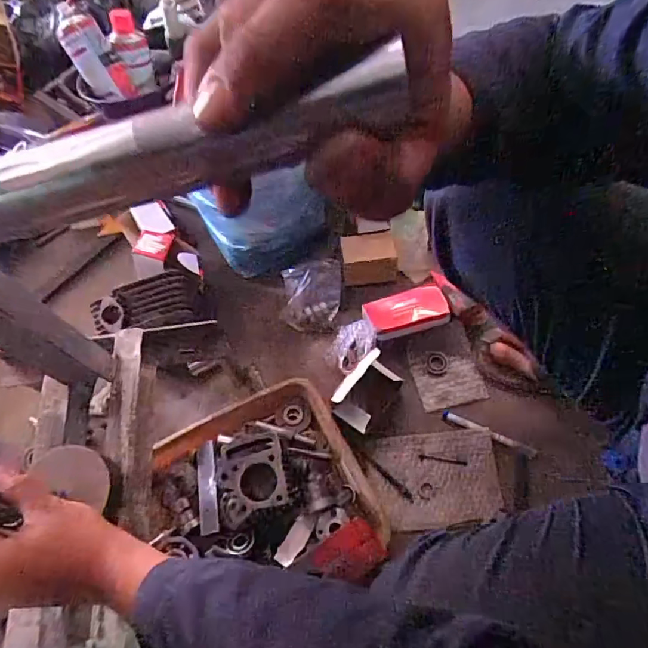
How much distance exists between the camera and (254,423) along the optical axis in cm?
73.0

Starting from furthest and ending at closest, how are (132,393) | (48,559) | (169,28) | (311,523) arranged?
(169,28) → (311,523) → (132,393) → (48,559)

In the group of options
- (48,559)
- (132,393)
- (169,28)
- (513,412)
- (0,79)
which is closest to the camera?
(48,559)

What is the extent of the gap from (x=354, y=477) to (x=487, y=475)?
19.6 centimetres

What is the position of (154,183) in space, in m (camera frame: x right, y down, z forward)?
(-0.054, -0.045, 0.150)

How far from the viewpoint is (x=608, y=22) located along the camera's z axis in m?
0.293

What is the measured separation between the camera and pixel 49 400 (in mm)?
549

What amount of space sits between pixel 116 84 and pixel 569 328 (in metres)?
0.801

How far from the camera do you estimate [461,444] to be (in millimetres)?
710

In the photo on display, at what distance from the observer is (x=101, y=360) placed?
1.816 feet

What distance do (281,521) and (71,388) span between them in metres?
0.327

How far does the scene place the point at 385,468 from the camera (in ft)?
2.299

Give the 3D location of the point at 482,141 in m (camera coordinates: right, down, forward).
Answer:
(0.120, -0.139, 0.356)

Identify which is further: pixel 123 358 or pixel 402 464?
pixel 402 464

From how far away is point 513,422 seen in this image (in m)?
0.712

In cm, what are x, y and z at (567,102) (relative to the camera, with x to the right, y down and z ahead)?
(16.9, -15.3, 32.5)

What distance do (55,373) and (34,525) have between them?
0.224 m

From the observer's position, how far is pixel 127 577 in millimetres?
354

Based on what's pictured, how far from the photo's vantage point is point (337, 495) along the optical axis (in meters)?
0.643

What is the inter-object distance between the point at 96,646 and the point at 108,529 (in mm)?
170

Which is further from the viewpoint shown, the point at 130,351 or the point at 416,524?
the point at 416,524

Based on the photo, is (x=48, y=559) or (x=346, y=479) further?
(x=346, y=479)

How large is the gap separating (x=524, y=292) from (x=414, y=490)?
0.360 m
